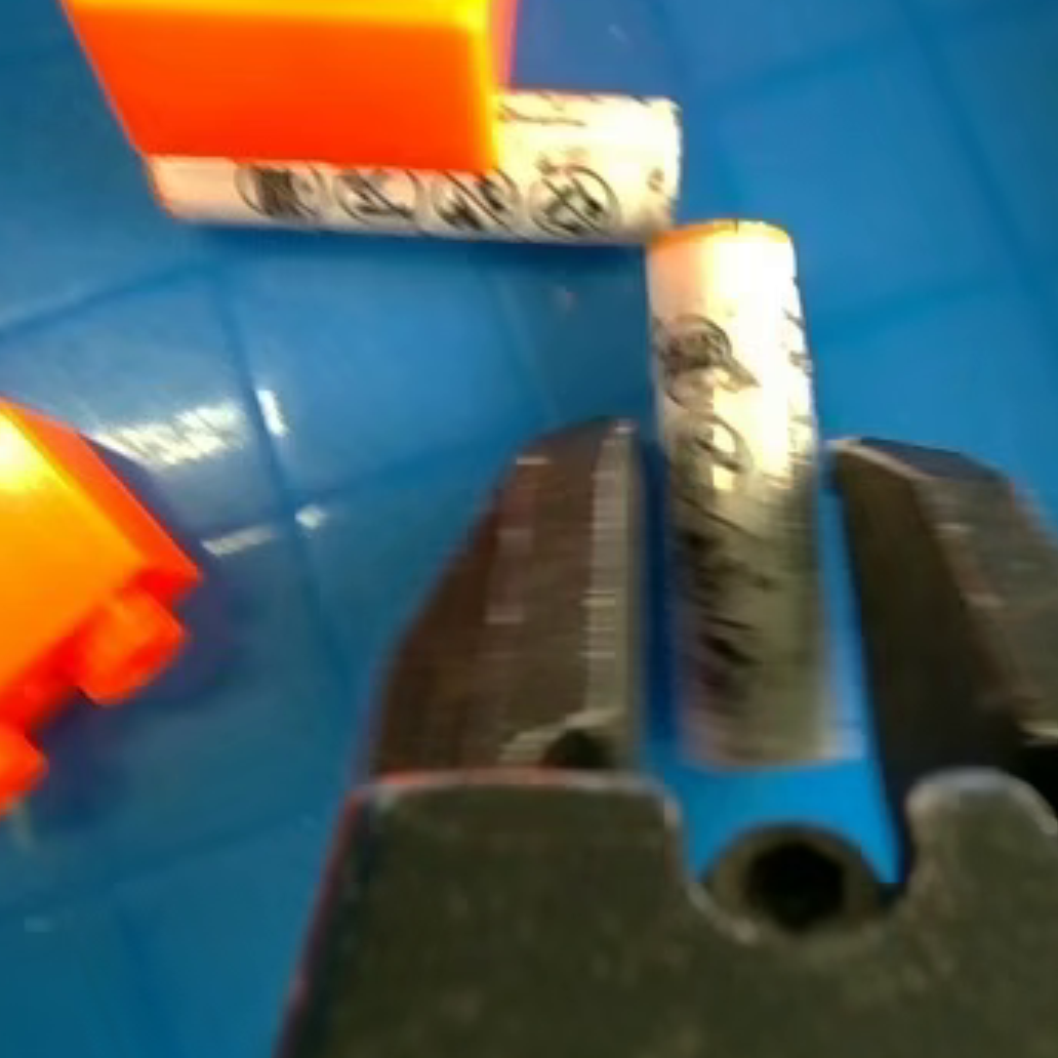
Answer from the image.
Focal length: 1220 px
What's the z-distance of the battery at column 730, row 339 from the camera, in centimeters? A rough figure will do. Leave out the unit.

11

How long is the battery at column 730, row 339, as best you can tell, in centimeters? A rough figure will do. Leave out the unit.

5

